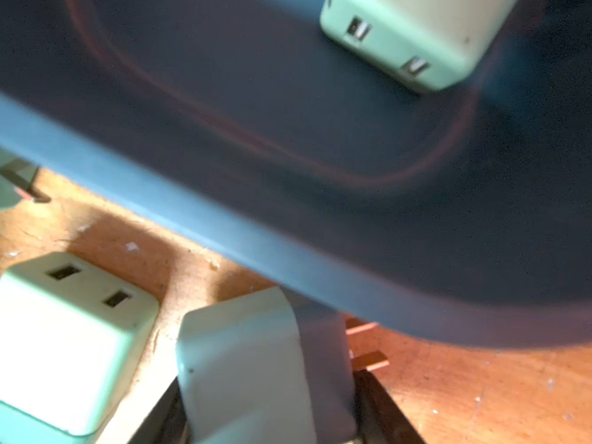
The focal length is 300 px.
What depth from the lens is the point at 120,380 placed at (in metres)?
0.088

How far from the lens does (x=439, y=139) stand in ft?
0.329

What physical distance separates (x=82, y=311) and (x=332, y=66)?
0.329 feet

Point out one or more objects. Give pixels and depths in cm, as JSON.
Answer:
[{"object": "light blue plug", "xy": [245, 365], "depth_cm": 7.6}]

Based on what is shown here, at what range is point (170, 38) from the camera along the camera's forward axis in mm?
91

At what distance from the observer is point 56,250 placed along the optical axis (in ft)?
0.329

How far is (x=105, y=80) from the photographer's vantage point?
84 mm

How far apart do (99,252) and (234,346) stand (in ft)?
0.206

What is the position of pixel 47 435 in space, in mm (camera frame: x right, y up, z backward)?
(-70, -56, -80)

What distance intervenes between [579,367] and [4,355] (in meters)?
0.187

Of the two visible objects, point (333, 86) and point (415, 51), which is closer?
point (415, 51)

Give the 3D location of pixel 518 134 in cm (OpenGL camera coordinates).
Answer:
(6.1, 2.3, -8.8)

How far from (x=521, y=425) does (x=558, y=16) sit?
12.9 centimetres

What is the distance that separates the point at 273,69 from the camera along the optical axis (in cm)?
9.5

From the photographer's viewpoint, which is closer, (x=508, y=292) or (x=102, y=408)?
(x=508, y=292)

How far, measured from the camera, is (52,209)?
98 millimetres

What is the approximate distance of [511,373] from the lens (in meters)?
0.116

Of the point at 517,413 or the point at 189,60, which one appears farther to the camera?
the point at 517,413
